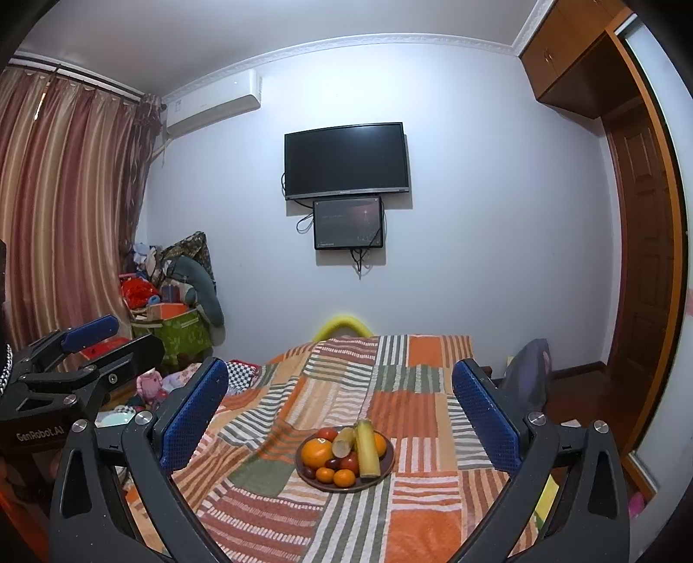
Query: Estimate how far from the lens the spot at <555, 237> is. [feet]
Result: 4.3
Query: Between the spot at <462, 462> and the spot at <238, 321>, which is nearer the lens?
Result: spot at <462, 462>
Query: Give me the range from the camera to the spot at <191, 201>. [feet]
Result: 5.6
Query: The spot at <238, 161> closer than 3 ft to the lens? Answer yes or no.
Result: no
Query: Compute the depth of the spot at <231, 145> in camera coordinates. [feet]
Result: 5.3
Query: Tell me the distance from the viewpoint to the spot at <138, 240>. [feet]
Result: 5.8
